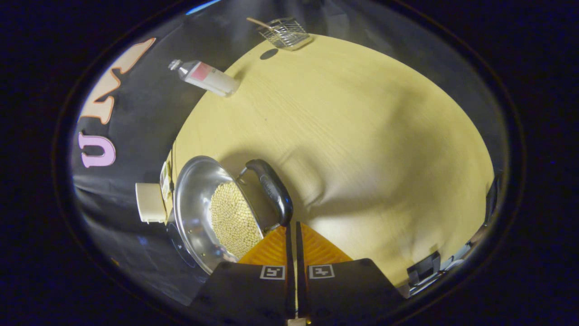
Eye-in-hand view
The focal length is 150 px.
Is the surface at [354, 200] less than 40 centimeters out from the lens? yes
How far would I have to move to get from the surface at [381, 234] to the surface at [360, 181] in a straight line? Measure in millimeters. 83 millimeters
